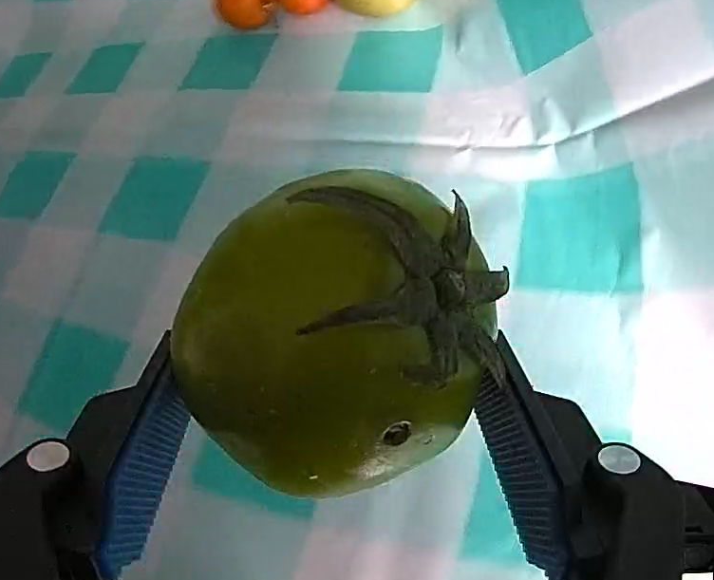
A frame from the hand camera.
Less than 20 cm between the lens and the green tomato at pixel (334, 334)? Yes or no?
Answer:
Yes.
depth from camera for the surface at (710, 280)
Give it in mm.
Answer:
189 mm.
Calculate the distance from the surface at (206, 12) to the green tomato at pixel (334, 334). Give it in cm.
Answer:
38.7 cm.
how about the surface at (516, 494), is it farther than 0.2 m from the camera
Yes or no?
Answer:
No.
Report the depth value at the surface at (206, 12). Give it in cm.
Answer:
39.0 cm.
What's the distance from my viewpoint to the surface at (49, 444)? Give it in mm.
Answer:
77 mm.
